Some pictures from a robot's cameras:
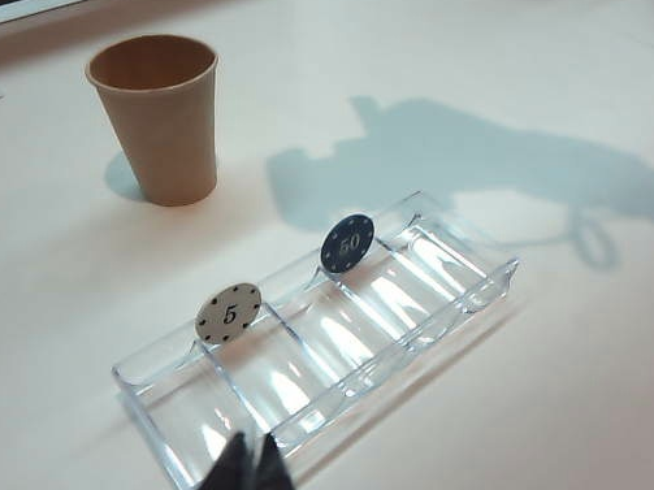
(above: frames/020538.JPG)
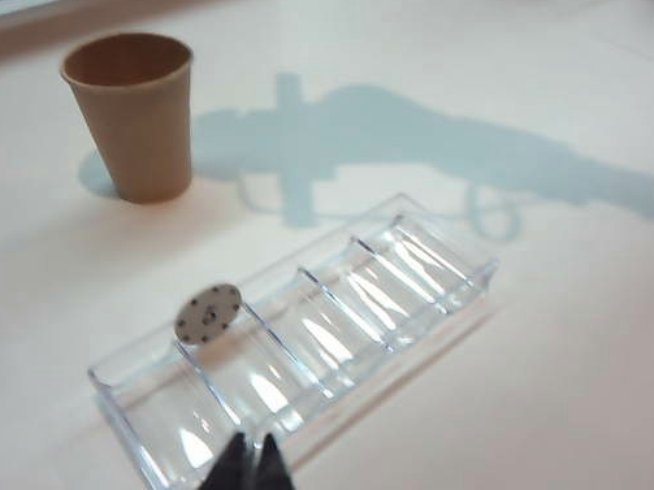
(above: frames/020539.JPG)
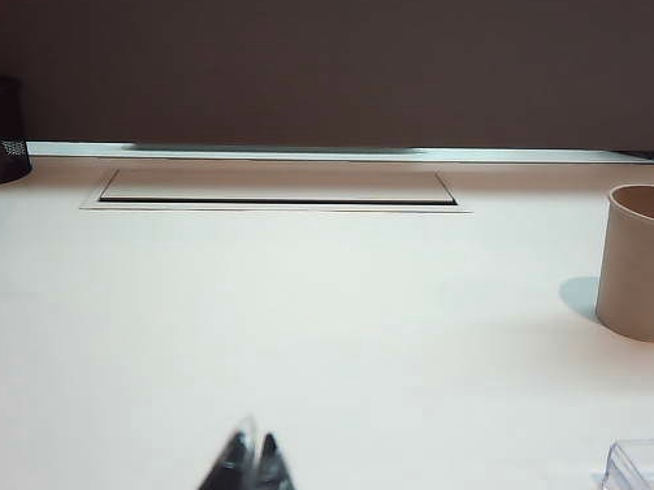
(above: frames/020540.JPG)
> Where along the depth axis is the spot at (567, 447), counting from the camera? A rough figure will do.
33 centimeters.
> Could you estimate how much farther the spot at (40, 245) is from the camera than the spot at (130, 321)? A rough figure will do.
9 centimeters.
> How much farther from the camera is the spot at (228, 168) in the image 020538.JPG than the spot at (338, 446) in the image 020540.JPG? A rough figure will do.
10 centimeters.
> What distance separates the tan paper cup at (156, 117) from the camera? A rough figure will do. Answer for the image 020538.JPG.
33 centimeters.
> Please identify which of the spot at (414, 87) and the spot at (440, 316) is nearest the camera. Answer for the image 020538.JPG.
The spot at (440, 316).
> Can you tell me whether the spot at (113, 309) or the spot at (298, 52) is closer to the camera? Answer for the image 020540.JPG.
The spot at (113, 309).
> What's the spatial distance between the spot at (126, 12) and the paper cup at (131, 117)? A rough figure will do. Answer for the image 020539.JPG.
34 centimeters.
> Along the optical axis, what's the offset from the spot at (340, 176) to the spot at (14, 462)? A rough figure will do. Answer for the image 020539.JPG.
-15 centimeters.
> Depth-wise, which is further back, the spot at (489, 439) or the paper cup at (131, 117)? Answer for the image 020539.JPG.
The paper cup at (131, 117).
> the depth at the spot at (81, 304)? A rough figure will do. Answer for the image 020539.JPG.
33 centimeters.
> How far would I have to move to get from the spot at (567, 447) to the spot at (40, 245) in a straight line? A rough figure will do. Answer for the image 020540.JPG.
43 centimeters.
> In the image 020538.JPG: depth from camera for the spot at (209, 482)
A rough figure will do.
8 centimeters.
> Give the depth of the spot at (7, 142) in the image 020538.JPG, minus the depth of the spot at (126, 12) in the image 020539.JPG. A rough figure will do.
-16 centimeters.
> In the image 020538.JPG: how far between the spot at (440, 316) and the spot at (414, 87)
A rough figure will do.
25 centimeters.
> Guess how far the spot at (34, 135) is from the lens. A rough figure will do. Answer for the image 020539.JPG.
44 centimeters.
